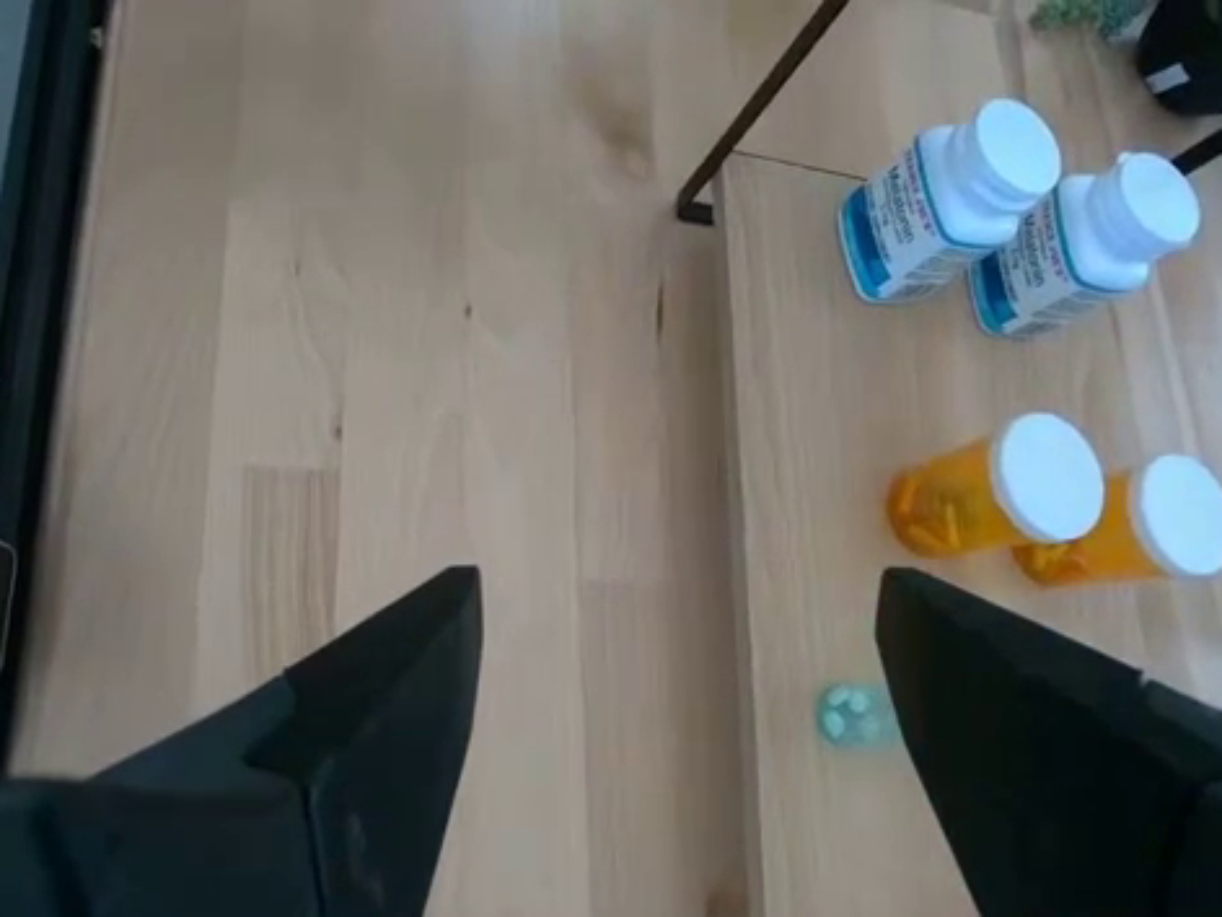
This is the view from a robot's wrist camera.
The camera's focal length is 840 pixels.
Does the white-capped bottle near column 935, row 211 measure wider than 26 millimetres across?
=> yes
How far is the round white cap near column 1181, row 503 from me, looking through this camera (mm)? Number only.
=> 302
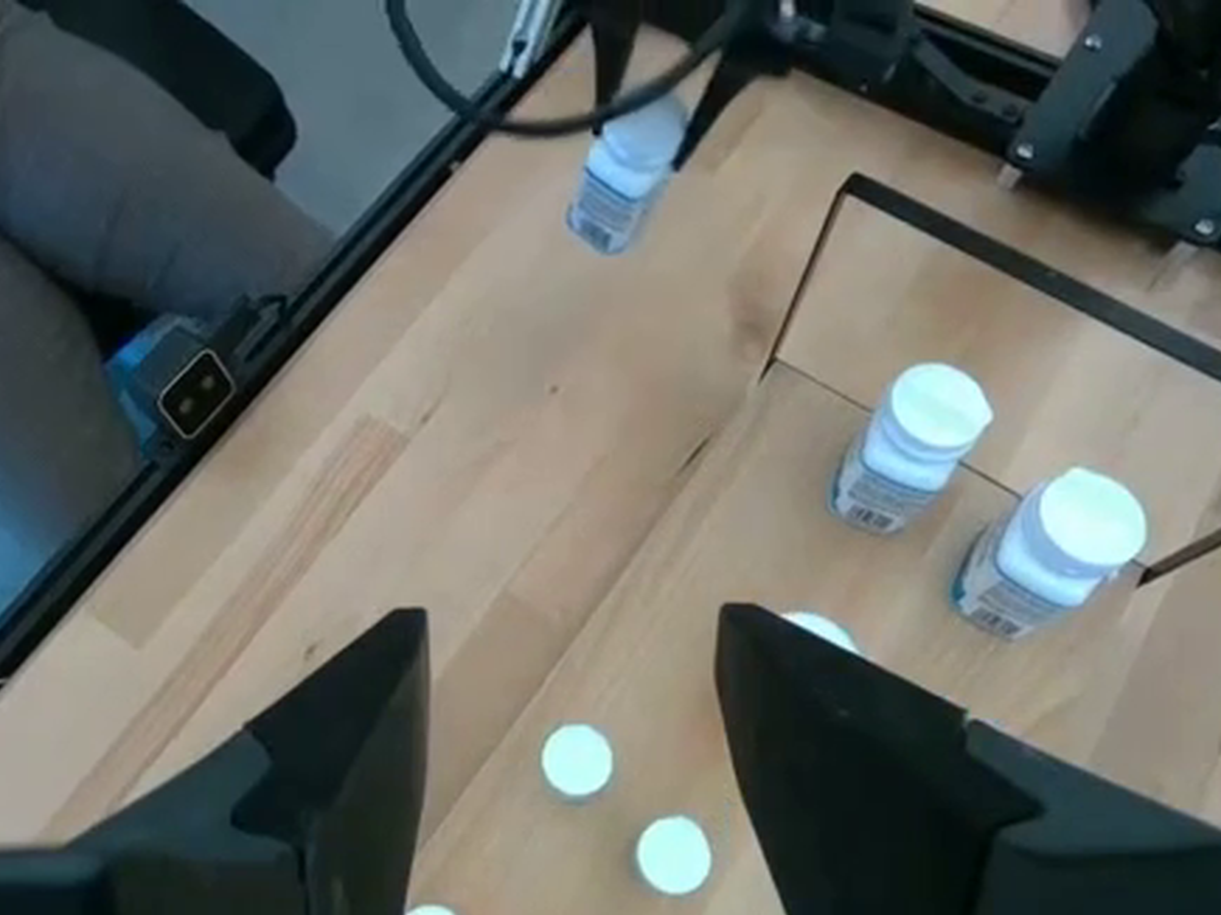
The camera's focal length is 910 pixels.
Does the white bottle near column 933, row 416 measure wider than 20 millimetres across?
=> yes
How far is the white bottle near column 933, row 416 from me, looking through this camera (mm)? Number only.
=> 364
